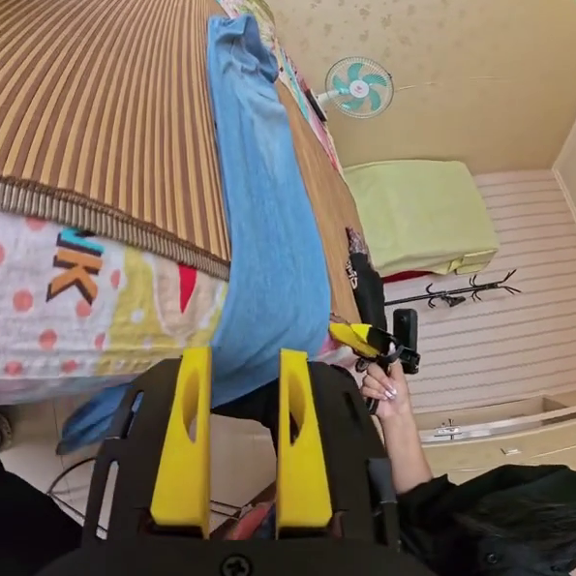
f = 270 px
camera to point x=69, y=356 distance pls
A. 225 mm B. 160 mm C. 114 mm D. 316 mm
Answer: C.
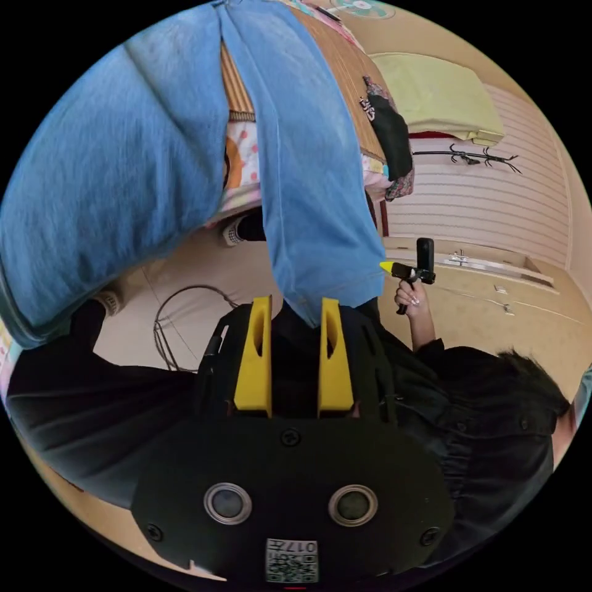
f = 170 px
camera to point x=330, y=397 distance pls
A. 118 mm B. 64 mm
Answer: B.
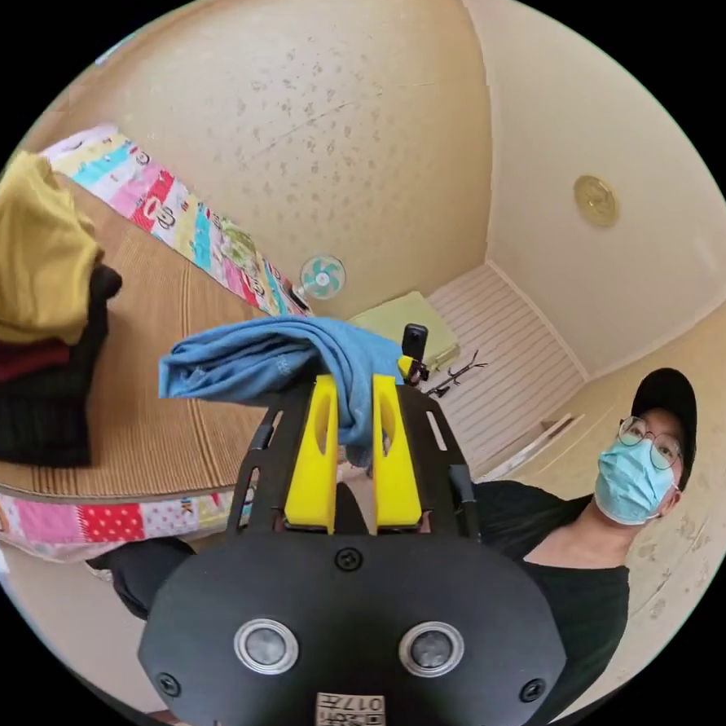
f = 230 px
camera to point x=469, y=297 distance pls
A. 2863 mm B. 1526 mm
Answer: A.
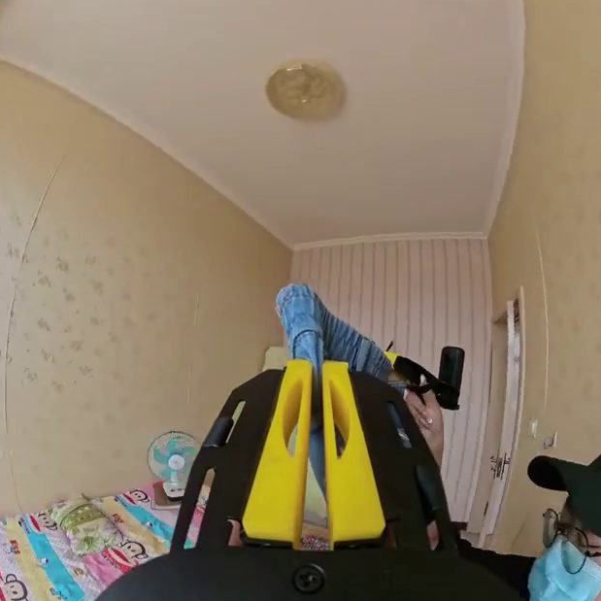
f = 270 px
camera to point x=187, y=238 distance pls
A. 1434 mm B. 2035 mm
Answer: B.
